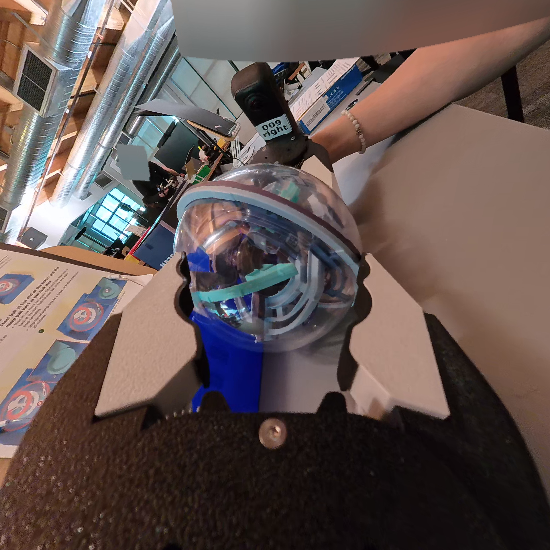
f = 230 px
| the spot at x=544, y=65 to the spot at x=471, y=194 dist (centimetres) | 180.8 |
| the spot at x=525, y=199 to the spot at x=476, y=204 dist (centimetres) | 2.8 |
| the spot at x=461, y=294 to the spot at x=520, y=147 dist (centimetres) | 14.6 |
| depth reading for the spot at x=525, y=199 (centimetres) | 17.0 |
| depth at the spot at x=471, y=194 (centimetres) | 20.2 |
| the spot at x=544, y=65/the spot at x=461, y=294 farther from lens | spot at x=544, y=65 |
